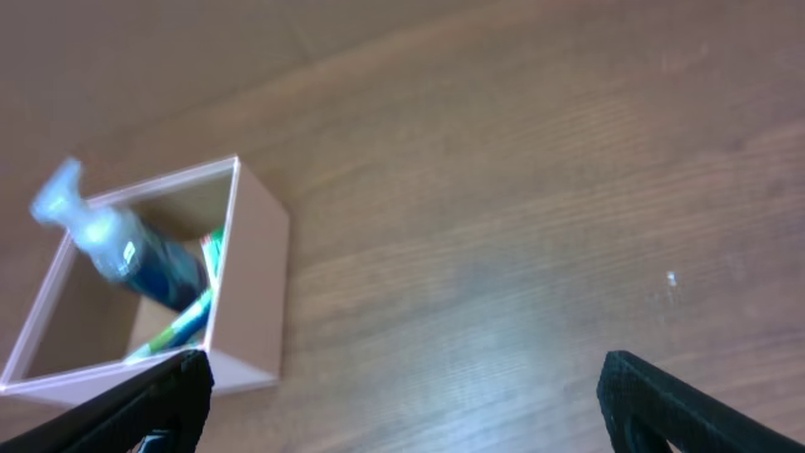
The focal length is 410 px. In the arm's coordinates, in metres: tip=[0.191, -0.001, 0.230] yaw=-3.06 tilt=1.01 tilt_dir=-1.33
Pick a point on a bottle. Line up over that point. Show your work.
Bottle: pixel (141, 259)
Going straight down, the gripper lands at: (483, 447)
Gap right in the image ≈ -0.285 m
Gap up in the image ≈ 0.148 m
Image right, in the arm's axes = (cos(yaw), sin(yaw)) = (cos(-3.06), sin(-3.06)) = (-0.997, -0.082)
Image up, in the arm's axes = (-sin(yaw), cos(yaw)) = (0.082, -0.997)
Move = gap right × image right + gap up × image up = -0.285 × (-0.997, -0.082) + 0.148 × (0.082, -0.997) = (0.296, -0.124) m
Goal = tip + move = (0.191, -0.001) + (0.296, -0.124) = (0.487, -0.125) m
Length of the move = √(0.296² + (-0.124)²) = 0.321 m
Lined up before the move (within 0.02 m)? 0.321 ≥ 0.02, so no
